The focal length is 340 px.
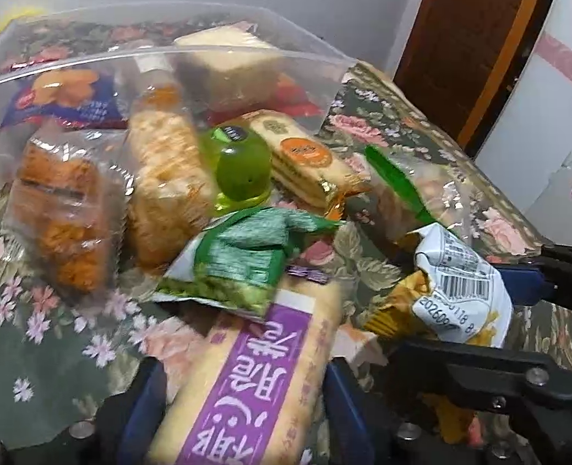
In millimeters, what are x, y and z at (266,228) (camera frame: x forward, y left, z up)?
(124, 7, 1)

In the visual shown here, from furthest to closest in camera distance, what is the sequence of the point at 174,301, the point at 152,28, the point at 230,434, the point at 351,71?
the point at 351,71 → the point at 152,28 → the point at 174,301 → the point at 230,434

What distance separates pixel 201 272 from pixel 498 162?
1366 millimetres

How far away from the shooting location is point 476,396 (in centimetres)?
7.5

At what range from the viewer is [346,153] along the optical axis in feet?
0.846

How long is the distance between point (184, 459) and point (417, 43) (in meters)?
2.357

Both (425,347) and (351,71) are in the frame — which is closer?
(425,347)

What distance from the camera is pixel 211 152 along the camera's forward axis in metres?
0.158

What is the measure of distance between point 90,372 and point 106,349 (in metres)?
0.012

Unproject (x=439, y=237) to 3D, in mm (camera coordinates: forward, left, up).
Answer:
(118, -58, 0)

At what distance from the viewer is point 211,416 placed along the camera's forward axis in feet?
0.276

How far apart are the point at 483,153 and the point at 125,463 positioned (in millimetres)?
1437

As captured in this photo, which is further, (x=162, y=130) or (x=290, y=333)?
(x=162, y=130)

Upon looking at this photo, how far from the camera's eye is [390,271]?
7.25 inches

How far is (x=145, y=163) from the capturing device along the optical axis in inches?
4.90

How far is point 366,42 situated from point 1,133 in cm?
220.5

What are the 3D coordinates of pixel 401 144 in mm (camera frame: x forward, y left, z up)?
(302, -110, 85)

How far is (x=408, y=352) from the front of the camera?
9.6cm

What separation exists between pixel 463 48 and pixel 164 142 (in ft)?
6.894

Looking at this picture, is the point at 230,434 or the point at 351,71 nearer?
the point at 230,434

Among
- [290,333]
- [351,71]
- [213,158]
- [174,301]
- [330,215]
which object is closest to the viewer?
[290,333]

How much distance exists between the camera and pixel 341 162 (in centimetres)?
20.0

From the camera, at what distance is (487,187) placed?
0.306 m
